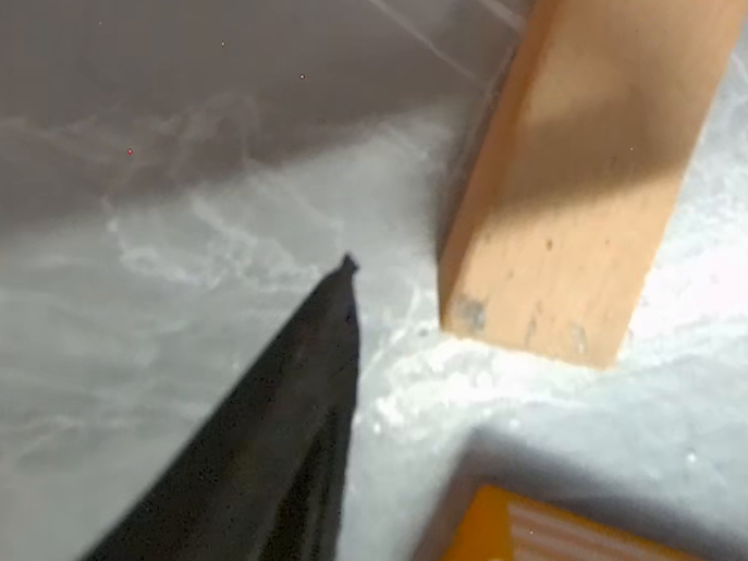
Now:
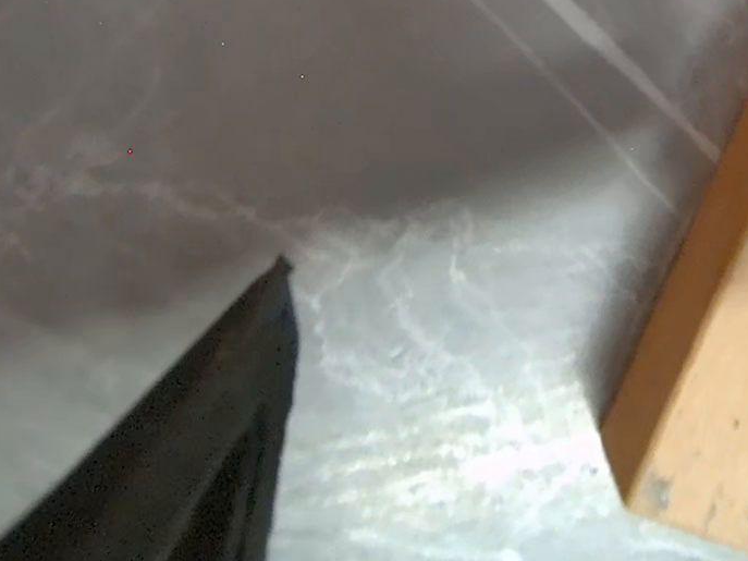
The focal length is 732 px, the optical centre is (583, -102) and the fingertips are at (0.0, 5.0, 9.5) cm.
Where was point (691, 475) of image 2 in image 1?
[507, 295]
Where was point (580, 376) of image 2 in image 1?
[399, 244]
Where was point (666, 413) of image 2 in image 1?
[475, 239]
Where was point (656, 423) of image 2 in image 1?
[466, 249]
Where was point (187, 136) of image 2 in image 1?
out of view
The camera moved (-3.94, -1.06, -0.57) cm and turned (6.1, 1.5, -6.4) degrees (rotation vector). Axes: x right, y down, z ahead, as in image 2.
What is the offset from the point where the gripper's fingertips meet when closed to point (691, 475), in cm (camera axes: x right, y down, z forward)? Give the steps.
In image 1: (507, 295)
Lens distortion: small
With the camera's turn undone = (507, 295) rotated by (-6.1, -1.5, 6.4) degrees = (430, 391)
Shift in x = 430 - 691 = -261 px
Pixels from centre = 430 - 583 = -153 px
Depth = (focal length · move right - pixels from centre · move ahead) / shift = (732 · (-3.94) - (-153) · (-0.57)) / (-261) = (-2884.08 - 87.21) / (-261) = -2971.29 / (-261) = 11.4 cm
Right of the camera ≈ 1.7 cm
Down from the camera ≈ 8.4 cm
From the fingertips = (right, down, depth) - fingertips = (1.7, 8.4, 11.4) - (0.0, 5.0, 9.5) = (1.7, 3.4, 1.9) cm
Between the fingers? no
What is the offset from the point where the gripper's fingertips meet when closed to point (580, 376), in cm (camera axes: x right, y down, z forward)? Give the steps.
In image 1: (399, 244)
Lens distortion: small
With the camera's turn undone = (399, 244) rotated by (-6.1, -1.5, 6.4) degrees = (323, 322)
Shift in x = 323 - 580 = -257 px
Pixels from centre = 323 - 583 = -260 px
Depth = (focal length · move right - pixels from centre · move ahead) / shift = (732 · (-3.94) - (-260) · (-0.57)) / (-257) = (-2884.08 - 148.2) / (-257) = -3032.28 / (-257) = 11.8 cm
Right of the camera ≈ 0.0 cm
Down from the camera ≈ 7.2 cm
From the fingertips = (right, down, depth) - fingertips = (0.0, 7.2, 11.8) - (0.0, 5.0, 9.5) = (0.0, 2.2, 2.3) cm
Between the fingers? no
